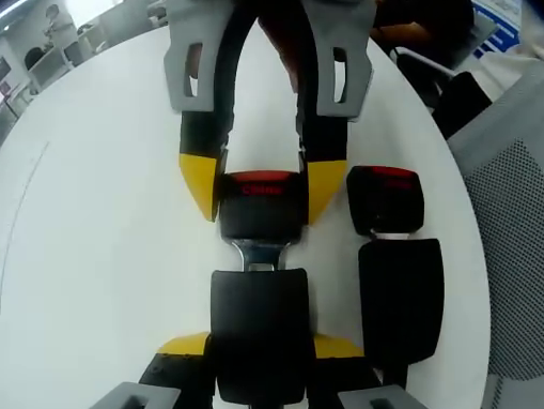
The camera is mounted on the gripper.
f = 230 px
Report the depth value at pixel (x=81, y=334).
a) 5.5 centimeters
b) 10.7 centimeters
b
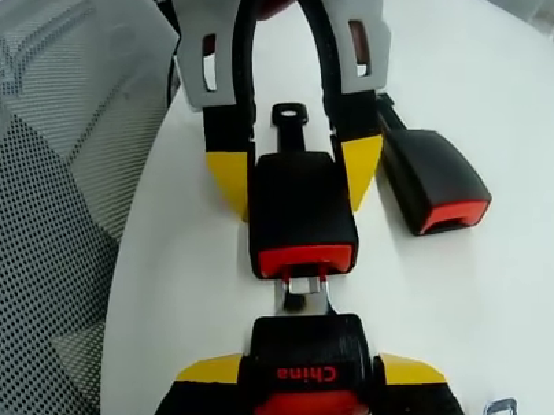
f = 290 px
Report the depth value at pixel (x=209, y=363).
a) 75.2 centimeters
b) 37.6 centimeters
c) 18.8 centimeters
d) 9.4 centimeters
d
